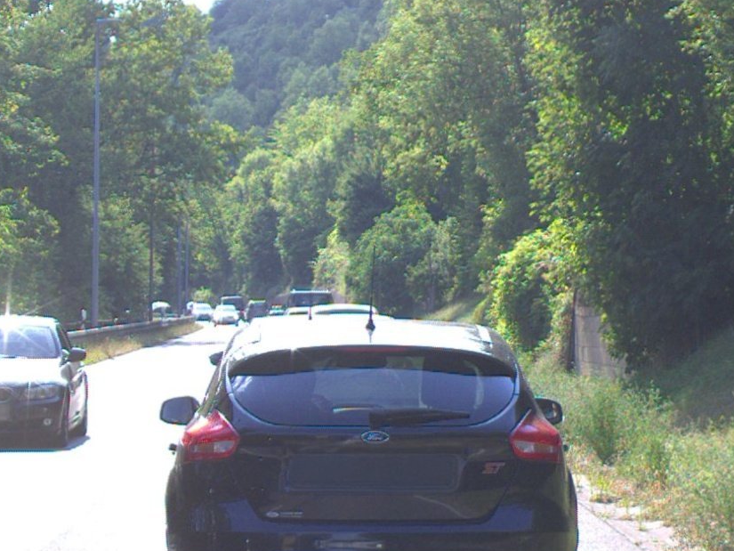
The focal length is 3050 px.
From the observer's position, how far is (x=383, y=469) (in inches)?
490

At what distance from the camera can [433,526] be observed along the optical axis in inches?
487

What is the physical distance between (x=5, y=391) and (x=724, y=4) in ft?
30.1

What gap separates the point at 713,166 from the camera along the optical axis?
38.9 meters

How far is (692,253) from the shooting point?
39.4 meters

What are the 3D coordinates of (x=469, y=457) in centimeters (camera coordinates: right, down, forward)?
(41, 73, 1222)

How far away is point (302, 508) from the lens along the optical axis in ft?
40.8

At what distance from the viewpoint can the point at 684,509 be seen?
2183 cm

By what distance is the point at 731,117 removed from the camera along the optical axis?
129ft

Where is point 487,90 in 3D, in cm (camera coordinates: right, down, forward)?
(308, -470, 7810)

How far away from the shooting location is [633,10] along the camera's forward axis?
39.7m

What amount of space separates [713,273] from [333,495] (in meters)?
26.8

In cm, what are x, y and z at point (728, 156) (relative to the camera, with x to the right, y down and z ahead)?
(463, -152, 3905)

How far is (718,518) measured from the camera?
62.7ft
